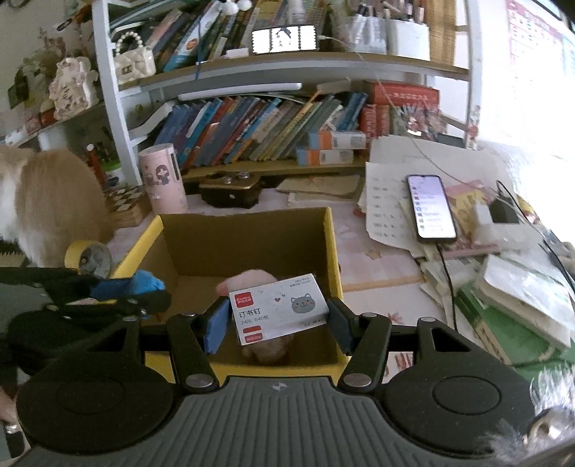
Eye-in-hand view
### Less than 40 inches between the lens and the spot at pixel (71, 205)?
yes

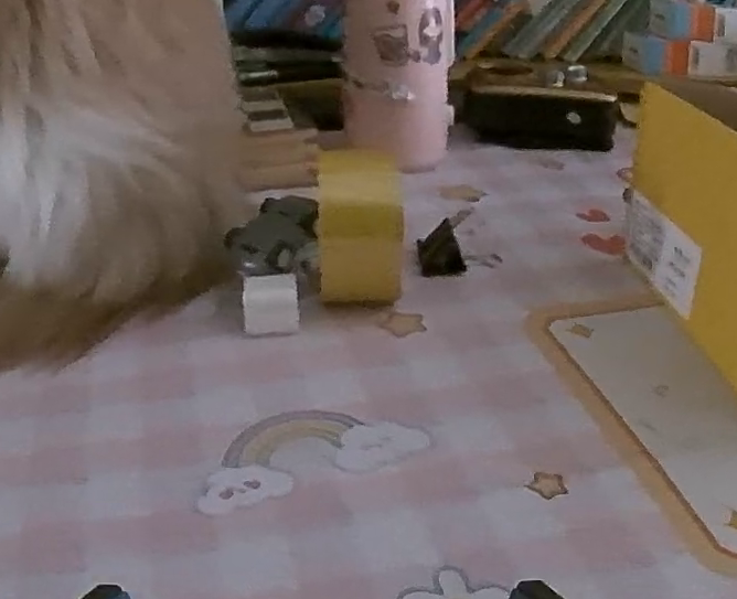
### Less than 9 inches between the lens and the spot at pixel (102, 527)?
no

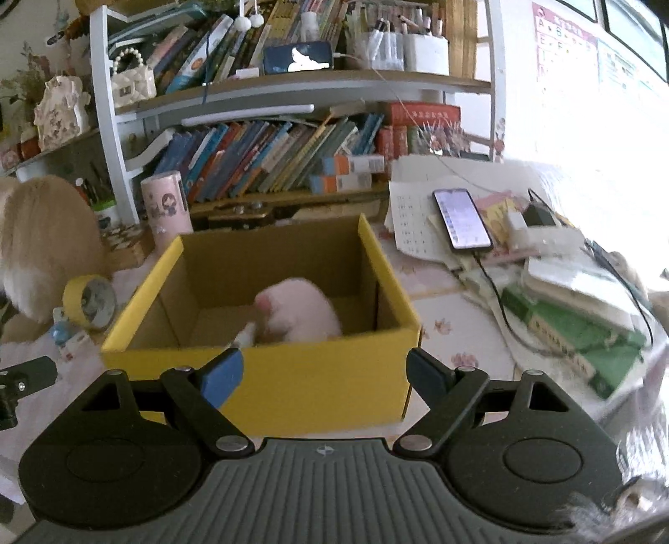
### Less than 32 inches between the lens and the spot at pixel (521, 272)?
yes

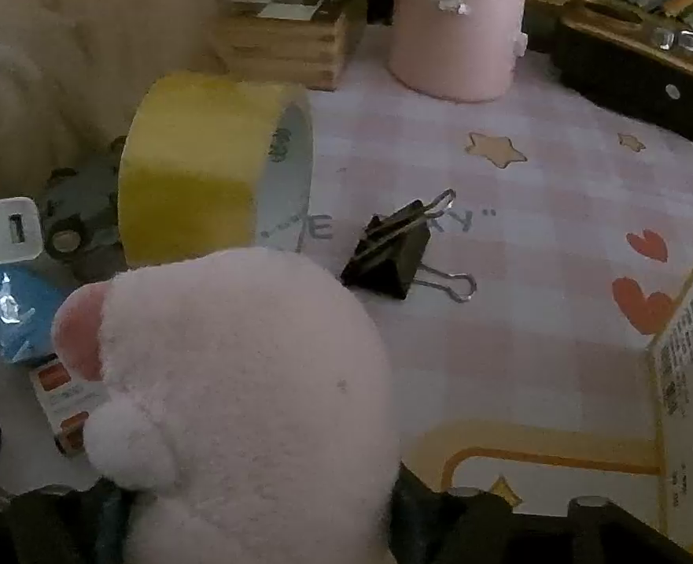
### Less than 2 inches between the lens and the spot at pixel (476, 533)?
no

